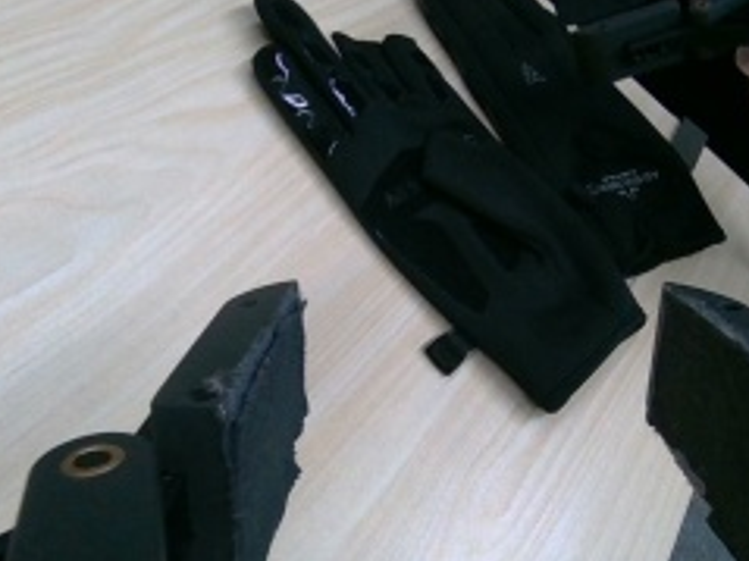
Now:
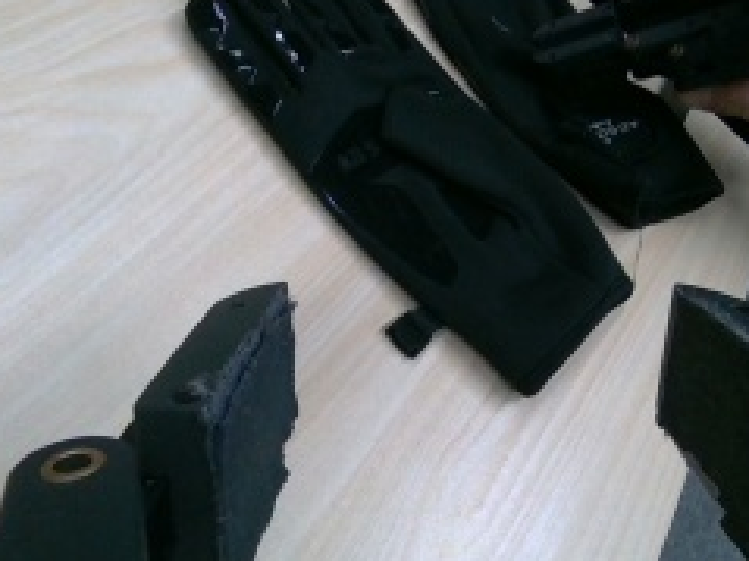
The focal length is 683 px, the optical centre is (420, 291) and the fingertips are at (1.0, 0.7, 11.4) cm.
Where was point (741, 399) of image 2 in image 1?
[726, 397]
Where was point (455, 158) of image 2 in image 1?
[487, 197]
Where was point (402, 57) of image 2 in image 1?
[440, 105]
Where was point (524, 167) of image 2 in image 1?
[548, 208]
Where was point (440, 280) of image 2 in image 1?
[473, 306]
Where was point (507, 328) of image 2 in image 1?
[532, 351]
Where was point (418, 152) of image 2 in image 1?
[454, 190]
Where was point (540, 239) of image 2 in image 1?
[562, 271]
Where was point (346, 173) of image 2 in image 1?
[391, 209]
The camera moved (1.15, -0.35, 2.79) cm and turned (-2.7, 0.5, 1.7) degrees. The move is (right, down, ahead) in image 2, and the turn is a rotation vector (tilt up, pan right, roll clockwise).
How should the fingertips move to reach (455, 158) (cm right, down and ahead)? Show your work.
In image 1: (487, 197)
Lens distortion: small
Without the rotation = (487, 197) rotated by (2.7, -0.5, -1.7) degrees = (478, 162)
Parallax in x = 478 − 455 = 23 px
Pixels from centre = 478 − 420 = 58 px
Depth = (focal length × move right − pixels from centre × move ahead) ÷ parallax = (683 × 1.15 − 58 × 2.79) ÷ 23 = (785.45 − 161.82) ÷ 23 = 623.63 ÷ 23 = 27.1 cm
Right of the camera = (x − centre x) × depth ÷ focal length = (455 − 420) × 27.1 ÷ 683 = 1.4 cm
Down from the camera = (y − centre y) × depth ÷ focal length = (158 − 291) × 27.1 ÷ 683 = -5.3 cm
From the fingertips = (right, down, depth) − fingertips = (1.4, -5.3, 27.1) − (1.0, 0.7, 11.4) = (0.4, -6.0, 15.7) cm
Between the fingers? no
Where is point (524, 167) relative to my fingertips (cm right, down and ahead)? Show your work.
In image 1: (548, 208)
Lens distortion: small
Without the rotation = (548, 208) rotated by (2.7, -0.5, -1.7) degrees = (540, 172)
Parallax in x = 540 − 524 = 16 px
Pixels from centre = 540 − 420 = 120 px
Depth = (focal length × move right − pixels from centre × move ahead) ÷ parallax = (683 × 1.15 − 120 × 2.79) ÷ 16 = (785.45 − 334.8) ÷ 16 = 450.65 ÷ 16 = 28.2 cm
Right of the camera = (x − centre x) × depth ÷ focal length = (524 − 420) × 28.2 ÷ 683 = 4.3 cm
Down from the camera = (y − centre y) × depth ÷ focal length = (167 − 291) × 28.2 ÷ 683 = -5.1 cm
From the fingertips = (right, down, depth) − fingertips = (4.3, -5.1, 28.2) − (1.0, 0.7, 11.4) = (3.3, -5.8, 16.8) cm
Between the fingers? no
